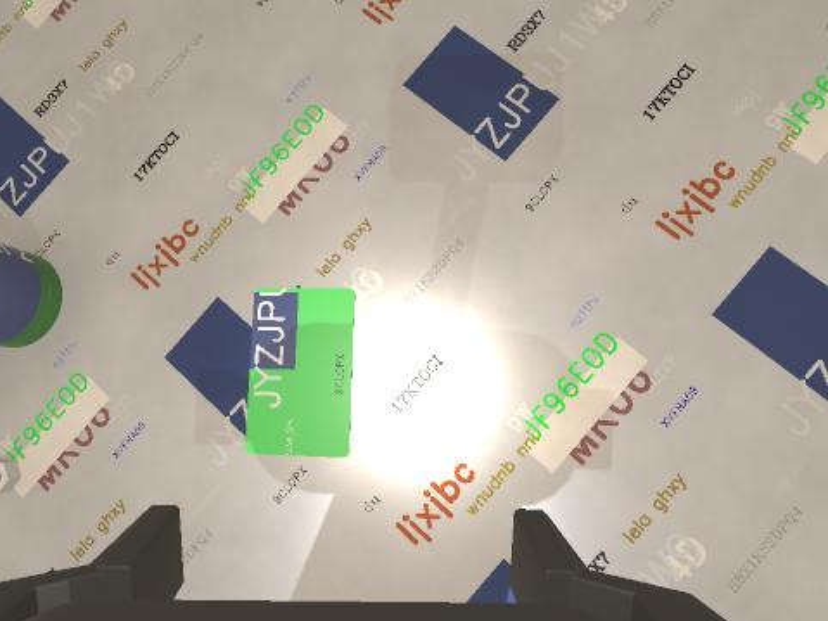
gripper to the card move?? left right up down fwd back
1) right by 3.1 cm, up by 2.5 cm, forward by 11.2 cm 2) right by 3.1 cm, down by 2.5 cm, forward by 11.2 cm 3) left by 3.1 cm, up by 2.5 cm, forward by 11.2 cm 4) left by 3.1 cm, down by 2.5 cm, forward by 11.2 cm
3
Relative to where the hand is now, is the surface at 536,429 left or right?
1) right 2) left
1
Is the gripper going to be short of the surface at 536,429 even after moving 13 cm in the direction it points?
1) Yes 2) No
2
